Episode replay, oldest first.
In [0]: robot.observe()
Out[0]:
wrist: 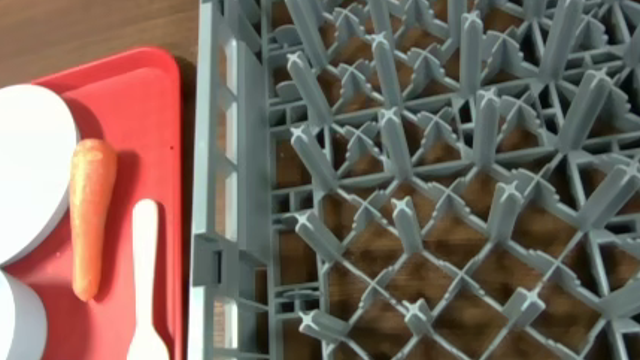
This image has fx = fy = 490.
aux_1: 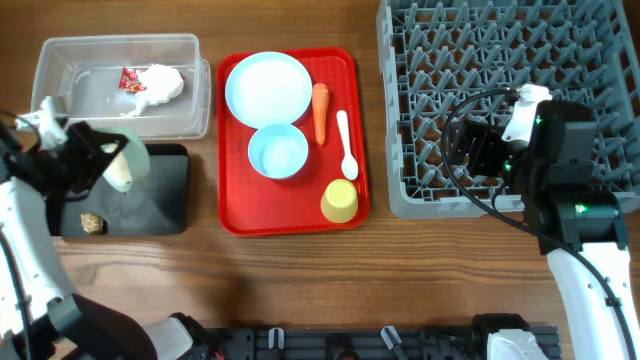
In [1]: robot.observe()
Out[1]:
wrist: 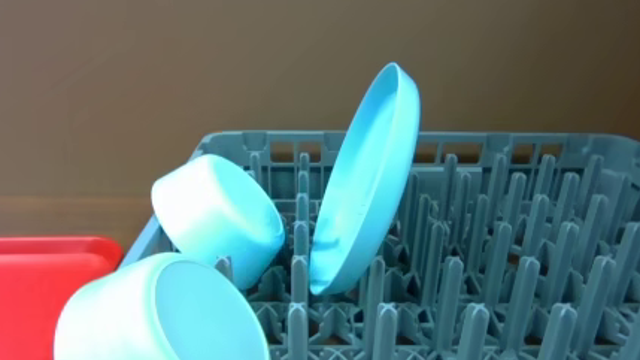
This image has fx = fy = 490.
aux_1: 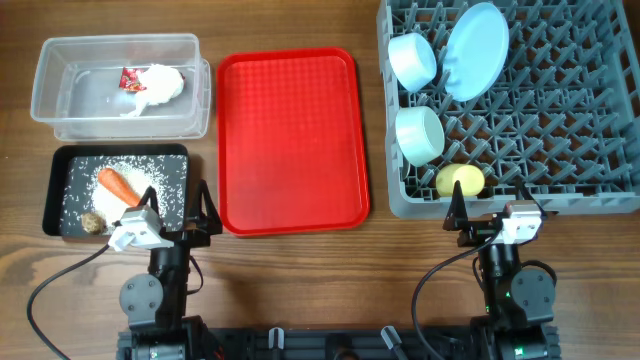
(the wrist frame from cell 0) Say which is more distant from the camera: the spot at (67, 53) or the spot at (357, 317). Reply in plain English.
In terms of distance to the camera, between the spot at (67, 53) and the spot at (357, 317) the larger belongs to the spot at (67, 53).
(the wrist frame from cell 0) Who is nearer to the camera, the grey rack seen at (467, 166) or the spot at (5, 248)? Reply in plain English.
Out of the grey rack seen at (467, 166) and the spot at (5, 248), closest to the camera is the grey rack seen at (467, 166).
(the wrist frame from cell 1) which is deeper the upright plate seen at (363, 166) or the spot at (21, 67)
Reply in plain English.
Of the upright plate seen at (363, 166) and the spot at (21, 67), the one farther from the camera is the spot at (21, 67).
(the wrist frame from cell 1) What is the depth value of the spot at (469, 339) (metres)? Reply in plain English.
The camera depth at the spot at (469, 339) is 0.285 metres.
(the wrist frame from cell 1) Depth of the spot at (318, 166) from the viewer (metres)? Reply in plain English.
The image puts the spot at (318, 166) at a depth of 0.581 metres.
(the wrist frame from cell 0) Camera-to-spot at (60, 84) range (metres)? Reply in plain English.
The spot at (60, 84) is at a depth of 0.466 metres.
